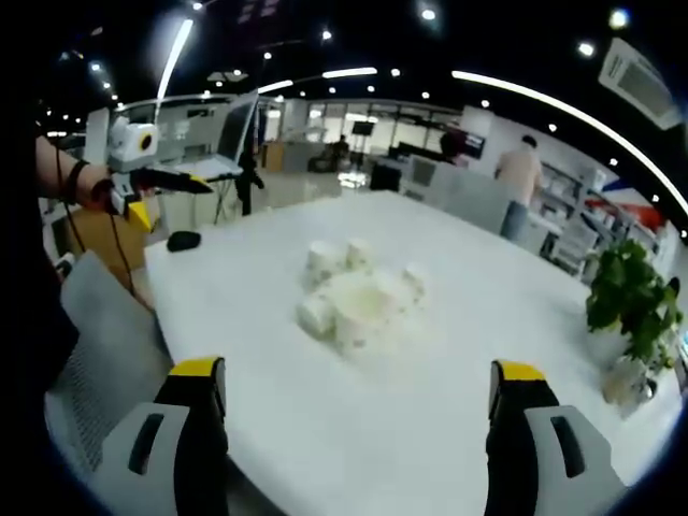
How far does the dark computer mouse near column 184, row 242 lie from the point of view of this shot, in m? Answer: Around 0.432 m.
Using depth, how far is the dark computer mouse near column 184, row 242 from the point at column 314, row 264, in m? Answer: About 0.353 m, straight-line.
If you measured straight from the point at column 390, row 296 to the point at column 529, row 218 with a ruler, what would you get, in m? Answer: My estimate is 2.697 m.
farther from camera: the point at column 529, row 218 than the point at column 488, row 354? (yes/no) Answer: Yes.
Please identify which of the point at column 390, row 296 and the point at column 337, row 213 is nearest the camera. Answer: The point at column 390, row 296, by the look of it.
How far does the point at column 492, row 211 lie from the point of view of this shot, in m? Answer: Its depth is about 0.960 m.
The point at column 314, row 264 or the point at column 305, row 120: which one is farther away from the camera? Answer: The point at column 305, row 120 is the more distant one.
